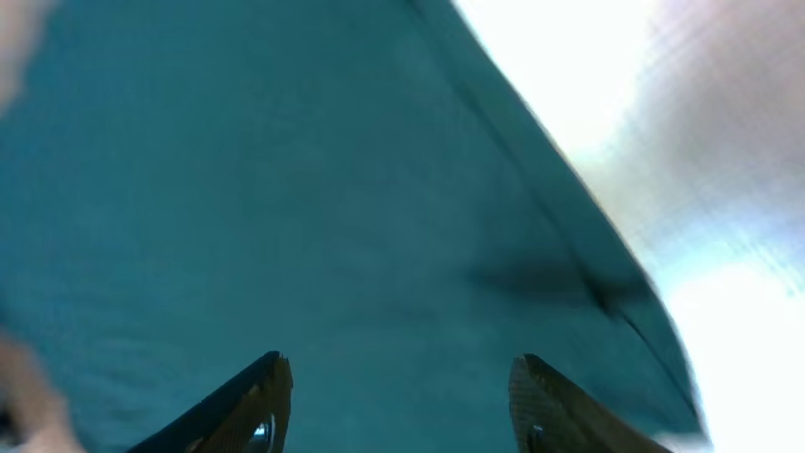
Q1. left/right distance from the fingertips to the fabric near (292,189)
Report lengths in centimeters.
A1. 5.7 left

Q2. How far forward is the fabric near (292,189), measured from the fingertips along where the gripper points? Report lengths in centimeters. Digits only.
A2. 13.3

